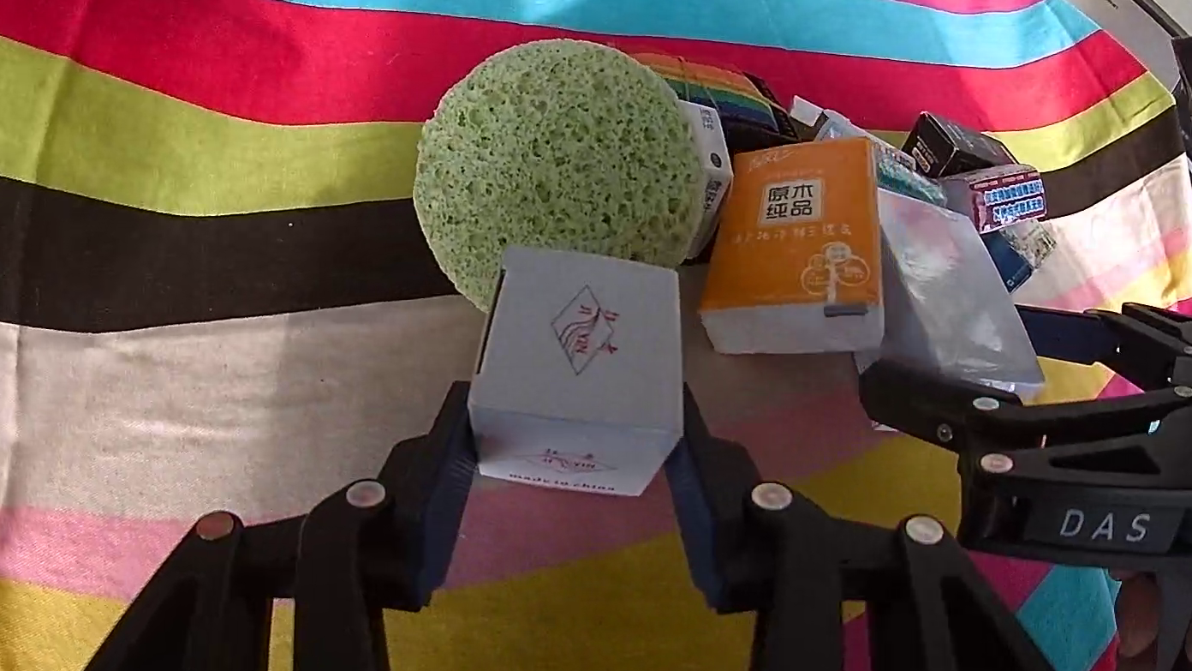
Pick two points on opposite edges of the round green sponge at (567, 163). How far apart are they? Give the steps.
True span: about 7.5 cm
Opposite edges: (413, 200), (693, 133)
Span in the image = sqrt((693 - 413)^2 + (200 - 133)^2) = 288 px
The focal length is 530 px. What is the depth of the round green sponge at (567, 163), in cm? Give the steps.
Distance from the camera = focal length * true span / span in the image = 530 * 7.5 / 288 = 13.8 cm
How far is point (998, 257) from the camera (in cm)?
19.9
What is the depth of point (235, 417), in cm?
11.1
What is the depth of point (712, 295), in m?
0.15
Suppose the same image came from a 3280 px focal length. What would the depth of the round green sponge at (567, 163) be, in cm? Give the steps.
Distance from the camera = focal length * true span / span in the image = 3280 * 7.5 / 288 = 85.4 cm
